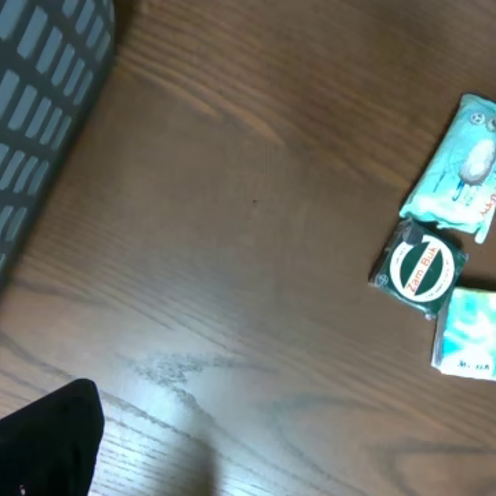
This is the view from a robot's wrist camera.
How far left or right should I steer the arm to line up with the green packet at x=467, y=349?
5.1 inches right
